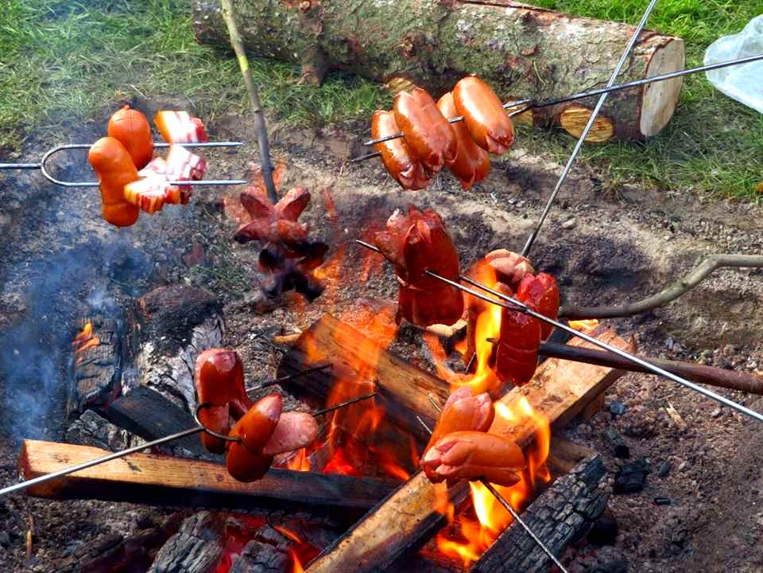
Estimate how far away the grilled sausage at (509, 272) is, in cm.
299.7
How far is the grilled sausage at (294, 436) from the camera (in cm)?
267.4
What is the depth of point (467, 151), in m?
3.059
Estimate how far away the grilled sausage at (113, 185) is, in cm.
280.9
